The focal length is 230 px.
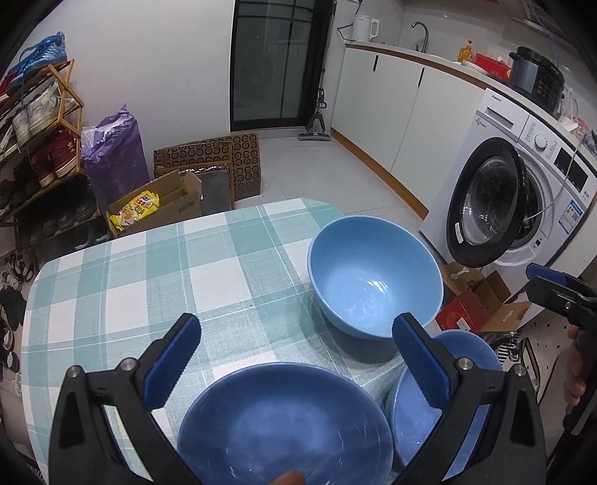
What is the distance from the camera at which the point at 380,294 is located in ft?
1.019

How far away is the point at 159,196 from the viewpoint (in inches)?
28.70

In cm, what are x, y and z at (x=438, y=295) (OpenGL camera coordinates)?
(16.4, -5.5, -22.6)

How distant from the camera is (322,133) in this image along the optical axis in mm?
1729

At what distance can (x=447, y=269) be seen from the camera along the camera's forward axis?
0.778 m

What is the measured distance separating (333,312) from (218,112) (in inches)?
38.67

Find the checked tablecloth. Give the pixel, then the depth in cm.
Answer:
(156,276), 29.7 cm

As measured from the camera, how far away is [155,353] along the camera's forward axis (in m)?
0.068

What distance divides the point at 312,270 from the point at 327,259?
0.065m

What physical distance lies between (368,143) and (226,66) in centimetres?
108.3

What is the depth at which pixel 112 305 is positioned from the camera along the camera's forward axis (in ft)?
0.819

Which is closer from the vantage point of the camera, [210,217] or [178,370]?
[178,370]

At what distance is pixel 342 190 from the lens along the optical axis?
4.217 feet

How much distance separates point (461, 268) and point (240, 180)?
1072mm

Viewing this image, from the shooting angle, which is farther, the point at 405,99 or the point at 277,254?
the point at 405,99

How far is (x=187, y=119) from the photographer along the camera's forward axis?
792 millimetres

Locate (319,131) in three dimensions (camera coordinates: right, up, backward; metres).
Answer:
(0.186, 0.965, -1.722)

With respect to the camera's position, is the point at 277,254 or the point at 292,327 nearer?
the point at 292,327
